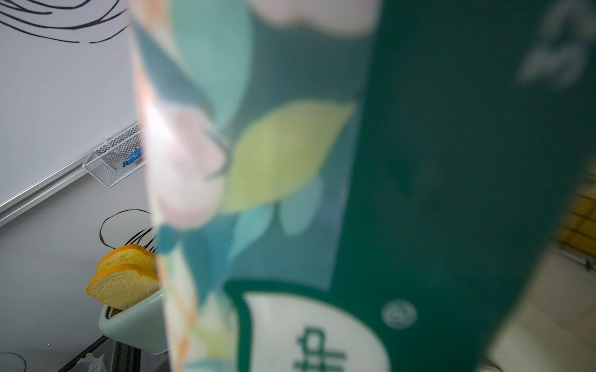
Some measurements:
In camera coordinates, the point at (x=357, y=307) has a depth of 0.082 metres.
Of the point at (x=201, y=332) and the point at (x=54, y=34), the more distant from the viewpoint is the point at (x=54, y=34).
The range from the camera to the point at (x=69, y=205) is 0.451 metres.
Between the point at (x=121, y=30) and the point at (x=351, y=334), the object deeper in the scene is the point at (x=121, y=30).
The estimated depth of the point at (x=163, y=350) from the camera is 0.482 metres.
